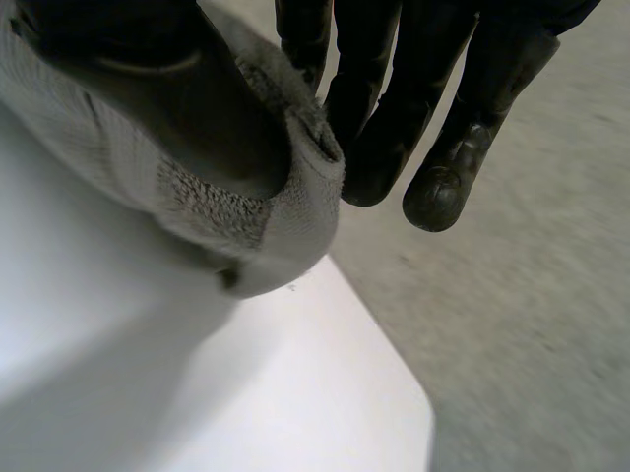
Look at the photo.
Q: closest to cam between point (497, 325) and point (355, 435)? Answer in a sentence.
A: Of point (497, 325) and point (355, 435), nearest the camera position is point (355, 435).
Q: closest to cam between point (436, 417) and point (574, 373)? Answer in a sentence.
A: Of point (436, 417) and point (574, 373), nearest the camera position is point (574, 373).
Q: At what distance from the camera does point (458, 416) appear (inches)? Answer in a sentence.
A: The distance from the camera to point (458, 416) is 25.8 in.
Q: Guess how far point (489, 372) is from the lens. Measure in inches. Answer in a sentence.
A: Point (489, 372) appears at a camera distance of 24.6 in.
Q: How far is point (538, 442) from me, looking through this camera (inches)? Answer in a sentence.
A: Point (538, 442) sits 24.1 in from the camera.
Q: Taking depth into account, what's the distance between point (574, 373) and point (489, 372) (inches)? Answer in a sentence.
A: The Euclidean distance from point (574, 373) to point (489, 372) measures 4.6 in.
